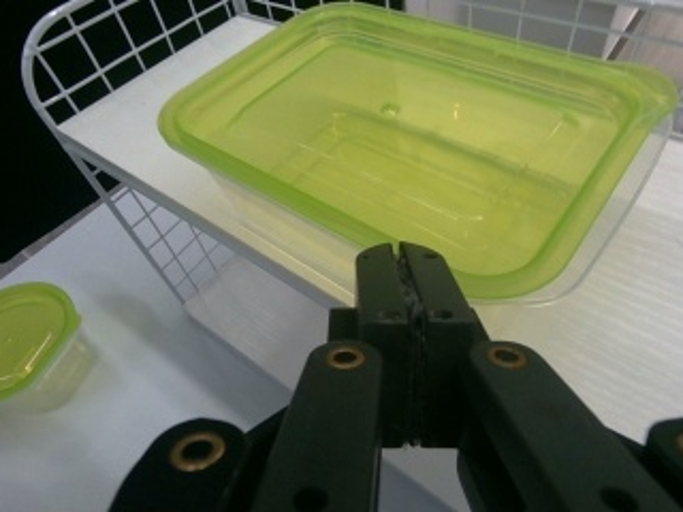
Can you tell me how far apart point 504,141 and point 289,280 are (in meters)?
0.10

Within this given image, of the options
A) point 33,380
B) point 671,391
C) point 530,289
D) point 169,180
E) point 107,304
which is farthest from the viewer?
point 107,304

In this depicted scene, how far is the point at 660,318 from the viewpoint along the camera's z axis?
148 millimetres

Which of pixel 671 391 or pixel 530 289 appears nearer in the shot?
pixel 530 289

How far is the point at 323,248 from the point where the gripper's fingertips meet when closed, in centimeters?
6.8

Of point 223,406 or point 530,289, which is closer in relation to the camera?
point 530,289

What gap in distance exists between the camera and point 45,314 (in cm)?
37.0

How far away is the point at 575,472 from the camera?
0.159ft

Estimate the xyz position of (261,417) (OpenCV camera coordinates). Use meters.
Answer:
(-0.061, 0.123, 0.357)

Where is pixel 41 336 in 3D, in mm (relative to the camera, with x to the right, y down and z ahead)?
(-228, 61, 358)

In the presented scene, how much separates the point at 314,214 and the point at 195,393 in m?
0.30

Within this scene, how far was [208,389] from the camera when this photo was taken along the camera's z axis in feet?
1.23

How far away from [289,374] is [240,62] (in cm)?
23.6

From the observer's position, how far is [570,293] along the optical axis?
15.7 centimetres

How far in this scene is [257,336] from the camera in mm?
382

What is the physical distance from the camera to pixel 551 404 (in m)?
0.06

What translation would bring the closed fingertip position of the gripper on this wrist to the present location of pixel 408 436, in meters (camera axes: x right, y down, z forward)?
(0.000, 0.025, -0.031)

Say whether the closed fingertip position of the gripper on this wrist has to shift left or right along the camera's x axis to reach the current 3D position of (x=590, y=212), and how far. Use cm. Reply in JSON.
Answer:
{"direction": "right", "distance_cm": 5.4}

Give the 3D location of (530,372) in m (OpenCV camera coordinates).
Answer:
(0.027, 0.017, 0.066)

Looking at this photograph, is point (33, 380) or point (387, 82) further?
point (33, 380)

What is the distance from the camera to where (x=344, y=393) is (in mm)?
63

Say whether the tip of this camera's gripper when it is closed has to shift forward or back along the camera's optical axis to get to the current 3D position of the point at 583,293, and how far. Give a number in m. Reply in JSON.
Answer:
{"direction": "forward", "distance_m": 0.045}

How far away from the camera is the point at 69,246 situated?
1.627 feet

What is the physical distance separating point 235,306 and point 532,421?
365 millimetres

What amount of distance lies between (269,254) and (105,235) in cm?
38.1

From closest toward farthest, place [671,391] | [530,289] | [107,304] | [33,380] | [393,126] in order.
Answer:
[530,289] → [671,391] → [393,126] → [33,380] → [107,304]
